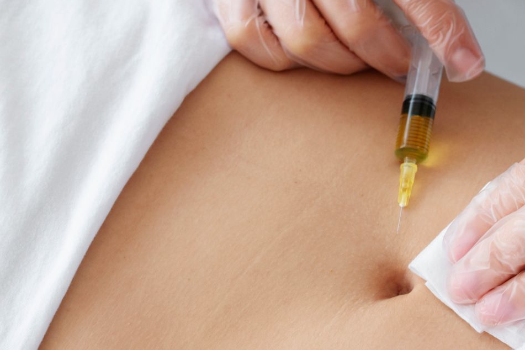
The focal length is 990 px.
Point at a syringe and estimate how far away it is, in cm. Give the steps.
Location: (417, 115)
Edge pixels: (398, 232), (423, 37)
Size in pixels = sqrt((423 - 398)^2 + (232 - 37)^2) = 197 px
True size ≈ 8.5 cm
Depth = focal length * true size / size in pixels = 990 * 8.5 / 197 = 42.7 cm
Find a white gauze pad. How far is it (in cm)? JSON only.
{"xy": [439, 286], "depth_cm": 38.9}
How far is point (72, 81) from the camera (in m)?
0.410
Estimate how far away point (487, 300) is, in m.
0.377
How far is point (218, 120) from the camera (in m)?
0.428
